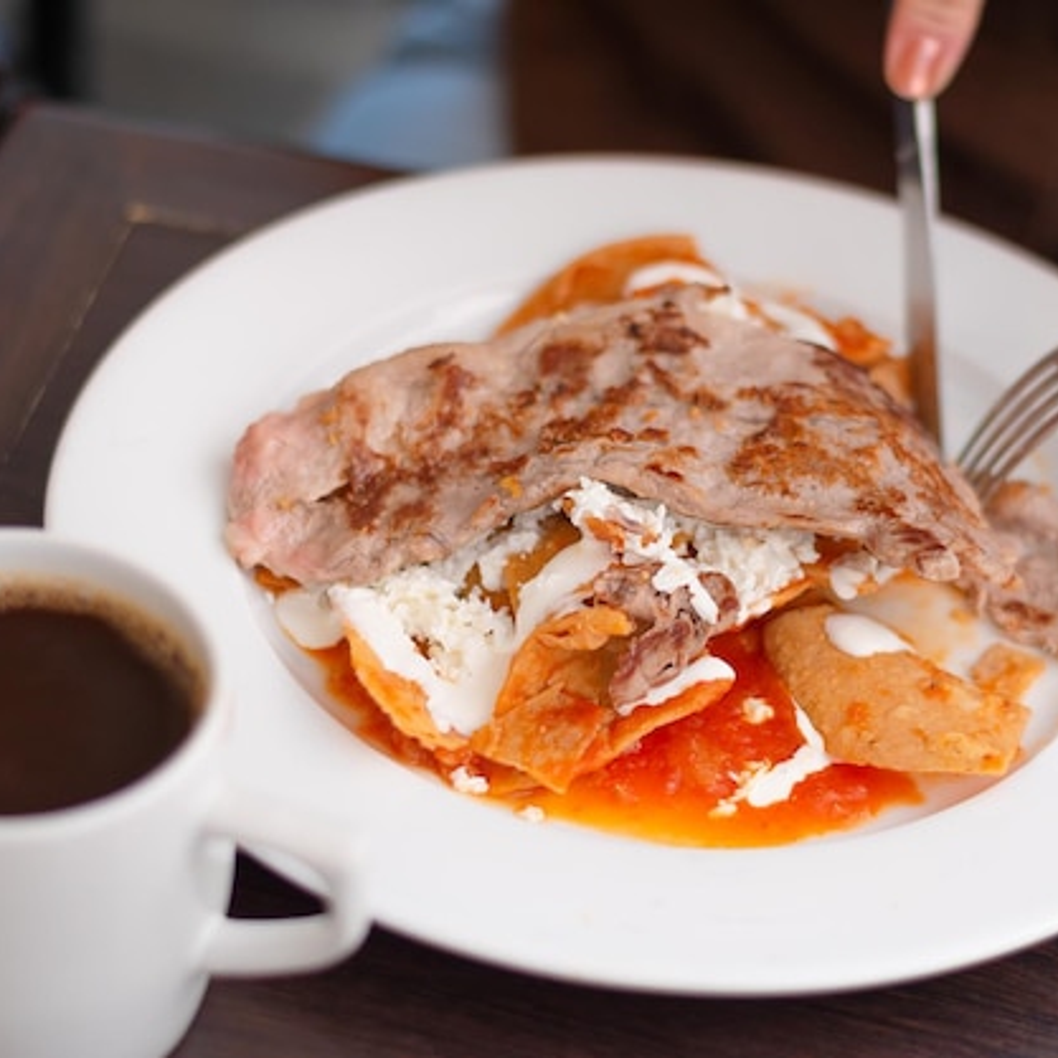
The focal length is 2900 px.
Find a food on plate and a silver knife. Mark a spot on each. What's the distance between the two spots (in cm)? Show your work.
Food on plate: pixel (653, 549), depth: about 59.5 cm
Silver knife: pixel (919, 252), depth: about 69.5 cm
Gap in the image plane: about 9.3 cm
Depth gap = 69.5 - 59.5 = 10.0 cm
Total distance = sqrt(gap in the image plane^2 + depth gap^2) = sqrt(9.3^2 + 10.0^2) = 13.7 cm
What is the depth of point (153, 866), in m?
0.483
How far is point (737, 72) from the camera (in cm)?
91.1
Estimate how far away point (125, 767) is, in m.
0.487
